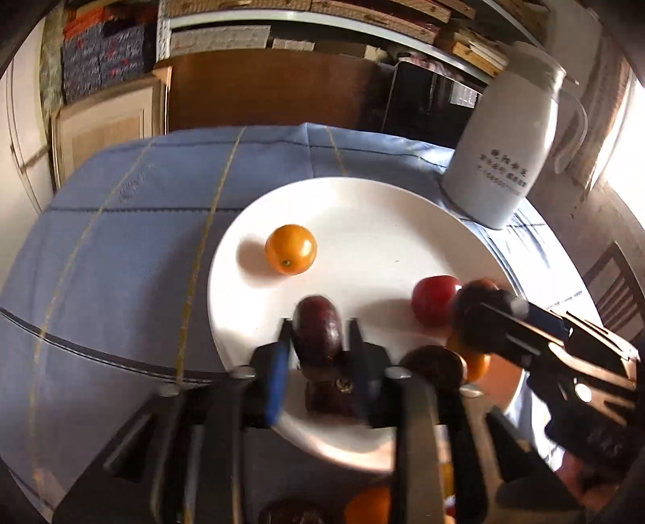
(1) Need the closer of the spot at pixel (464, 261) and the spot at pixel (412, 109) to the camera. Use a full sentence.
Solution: Between the spot at pixel (464, 261) and the spot at pixel (412, 109), the one that comes first in depth is the spot at pixel (464, 261).
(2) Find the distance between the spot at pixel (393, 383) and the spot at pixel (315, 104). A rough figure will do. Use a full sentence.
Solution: A straight line from the spot at pixel (393, 383) to the spot at pixel (315, 104) would be 1021 mm long.
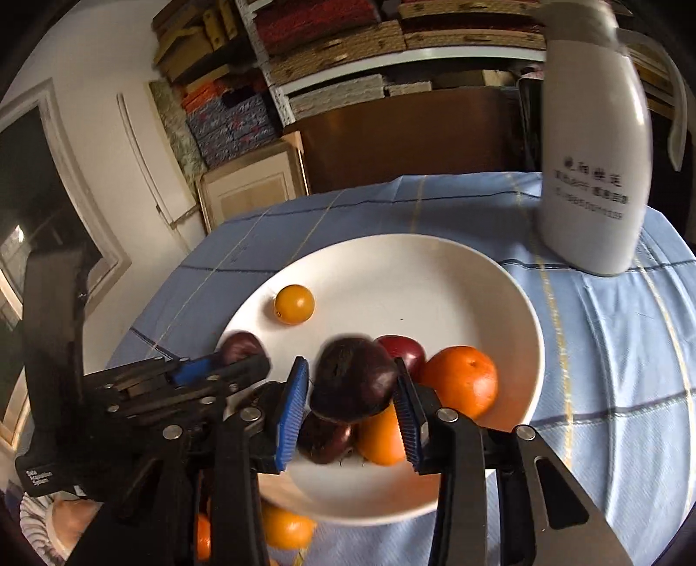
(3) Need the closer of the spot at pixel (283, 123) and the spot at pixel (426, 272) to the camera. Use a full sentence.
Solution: Between the spot at pixel (283, 123) and the spot at pixel (426, 272), the one that comes first in depth is the spot at pixel (426, 272).
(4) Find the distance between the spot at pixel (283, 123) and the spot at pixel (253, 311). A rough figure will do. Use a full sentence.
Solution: A straight line from the spot at pixel (283, 123) to the spot at pixel (253, 311) would be 1051 mm long.
